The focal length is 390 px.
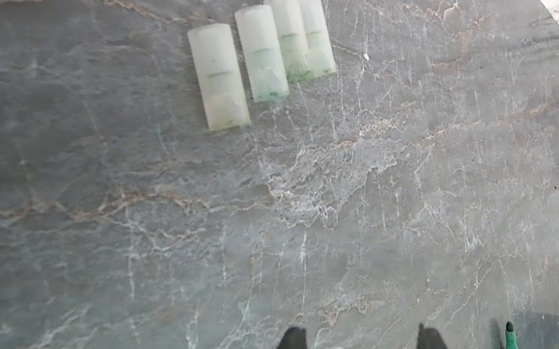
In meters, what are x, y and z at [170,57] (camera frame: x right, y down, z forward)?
(-0.038, -0.041, 0.149)

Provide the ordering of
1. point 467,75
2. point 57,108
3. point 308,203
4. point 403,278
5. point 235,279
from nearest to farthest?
point 57,108 < point 235,279 < point 308,203 < point 403,278 < point 467,75

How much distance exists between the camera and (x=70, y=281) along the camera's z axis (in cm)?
13.1

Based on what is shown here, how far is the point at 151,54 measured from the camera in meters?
0.144

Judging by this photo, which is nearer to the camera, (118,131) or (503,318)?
(118,131)

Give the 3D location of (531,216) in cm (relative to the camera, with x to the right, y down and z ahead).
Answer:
(28.0, 4.6, 38.8)

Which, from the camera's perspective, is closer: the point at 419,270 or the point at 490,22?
the point at 419,270

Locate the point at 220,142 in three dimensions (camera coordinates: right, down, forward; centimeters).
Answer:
(-2.1, -1.2, 16.0)

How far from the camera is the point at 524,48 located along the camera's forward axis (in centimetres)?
40.9

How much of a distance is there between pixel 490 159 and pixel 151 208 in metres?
0.297

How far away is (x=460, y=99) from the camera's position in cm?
29.0

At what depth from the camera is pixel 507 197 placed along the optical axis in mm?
344

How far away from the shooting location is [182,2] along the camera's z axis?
151mm

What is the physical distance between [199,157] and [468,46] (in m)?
0.268

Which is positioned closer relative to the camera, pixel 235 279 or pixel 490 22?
pixel 235 279

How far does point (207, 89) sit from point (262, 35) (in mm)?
31

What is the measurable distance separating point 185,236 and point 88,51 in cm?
6.5

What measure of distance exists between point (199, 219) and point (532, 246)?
1.270ft

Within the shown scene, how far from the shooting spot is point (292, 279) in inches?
7.09

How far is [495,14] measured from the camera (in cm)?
35.3

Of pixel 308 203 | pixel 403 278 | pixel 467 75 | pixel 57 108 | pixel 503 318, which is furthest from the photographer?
pixel 503 318

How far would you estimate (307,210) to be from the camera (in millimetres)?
186
